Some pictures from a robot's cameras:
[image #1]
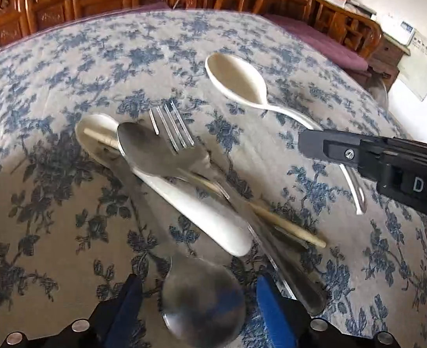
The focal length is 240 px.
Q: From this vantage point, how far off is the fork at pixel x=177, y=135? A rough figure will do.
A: 7 inches
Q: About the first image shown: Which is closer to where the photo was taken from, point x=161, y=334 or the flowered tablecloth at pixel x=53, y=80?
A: point x=161, y=334
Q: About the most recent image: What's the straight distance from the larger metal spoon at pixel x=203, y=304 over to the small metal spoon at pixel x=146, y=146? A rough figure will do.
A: 4 inches
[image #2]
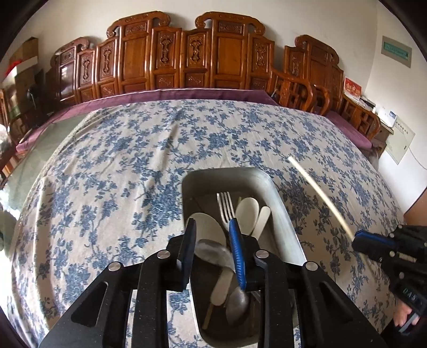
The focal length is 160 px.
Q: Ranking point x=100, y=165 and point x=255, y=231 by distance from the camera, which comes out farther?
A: point x=100, y=165
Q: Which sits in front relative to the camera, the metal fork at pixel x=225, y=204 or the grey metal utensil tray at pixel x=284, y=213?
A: the grey metal utensil tray
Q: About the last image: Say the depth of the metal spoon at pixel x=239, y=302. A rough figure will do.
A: 5 inches
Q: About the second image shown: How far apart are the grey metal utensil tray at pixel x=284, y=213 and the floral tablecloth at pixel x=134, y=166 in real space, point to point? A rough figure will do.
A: 11 inches
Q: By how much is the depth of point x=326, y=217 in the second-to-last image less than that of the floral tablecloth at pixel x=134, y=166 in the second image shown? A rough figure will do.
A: 5 inches
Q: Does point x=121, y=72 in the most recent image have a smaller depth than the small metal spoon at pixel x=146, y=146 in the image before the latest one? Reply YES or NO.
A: NO
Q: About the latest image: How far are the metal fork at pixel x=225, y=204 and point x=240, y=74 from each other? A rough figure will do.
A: 46 inches
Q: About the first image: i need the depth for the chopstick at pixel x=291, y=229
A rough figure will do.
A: 6 inches
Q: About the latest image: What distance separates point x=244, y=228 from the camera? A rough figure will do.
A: 8 inches
